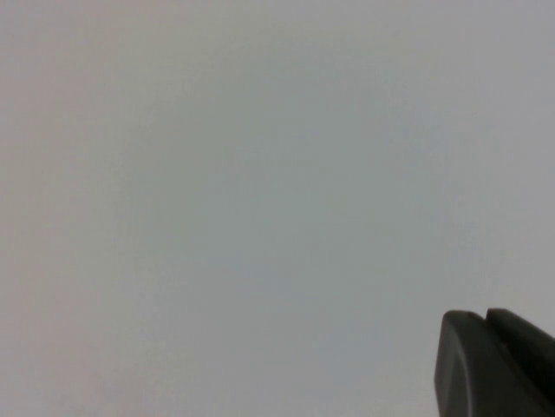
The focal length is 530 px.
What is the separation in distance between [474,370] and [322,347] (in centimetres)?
26.8

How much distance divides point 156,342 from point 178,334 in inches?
0.61

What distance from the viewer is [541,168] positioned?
338 millimetres

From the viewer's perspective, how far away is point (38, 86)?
13.09 inches

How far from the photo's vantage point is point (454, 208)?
13.35 inches

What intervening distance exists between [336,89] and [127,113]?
133 millimetres

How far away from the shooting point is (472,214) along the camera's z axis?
0.340m

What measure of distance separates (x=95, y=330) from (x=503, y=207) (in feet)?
0.907

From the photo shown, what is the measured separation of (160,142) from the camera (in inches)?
13.27

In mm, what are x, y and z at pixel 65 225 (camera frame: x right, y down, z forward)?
(-138, 8, 344)

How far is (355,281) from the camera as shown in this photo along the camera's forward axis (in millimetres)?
343

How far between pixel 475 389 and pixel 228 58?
28.6cm

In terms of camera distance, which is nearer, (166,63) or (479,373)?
(479,373)

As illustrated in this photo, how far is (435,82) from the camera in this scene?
1.094 ft

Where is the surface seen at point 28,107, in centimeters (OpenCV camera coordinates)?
(-15.7, -6.7, 33.4)

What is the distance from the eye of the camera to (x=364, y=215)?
0.339 m

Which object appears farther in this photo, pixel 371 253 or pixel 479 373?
pixel 371 253

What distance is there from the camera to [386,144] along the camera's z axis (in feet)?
1.103

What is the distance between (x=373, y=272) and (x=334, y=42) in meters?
0.148

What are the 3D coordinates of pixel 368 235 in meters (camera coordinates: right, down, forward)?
(0.058, 0.014, 0.340)
